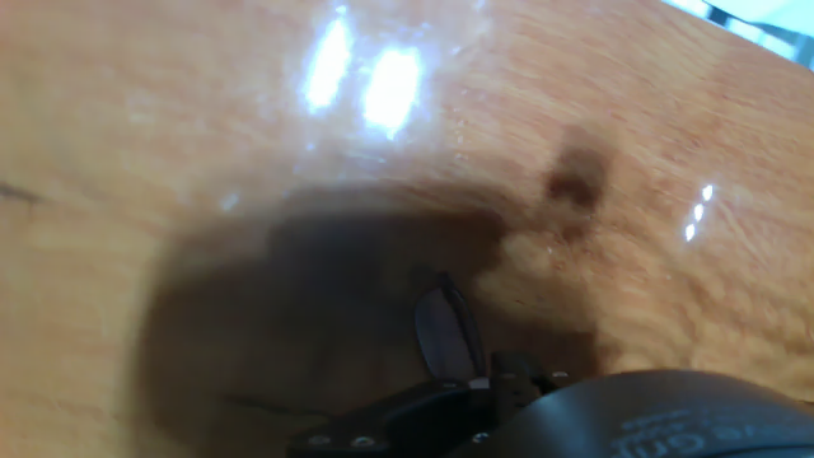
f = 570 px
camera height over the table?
The camera is at 24.2 centimetres.
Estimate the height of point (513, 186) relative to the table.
It's 0.0 centimetres up.
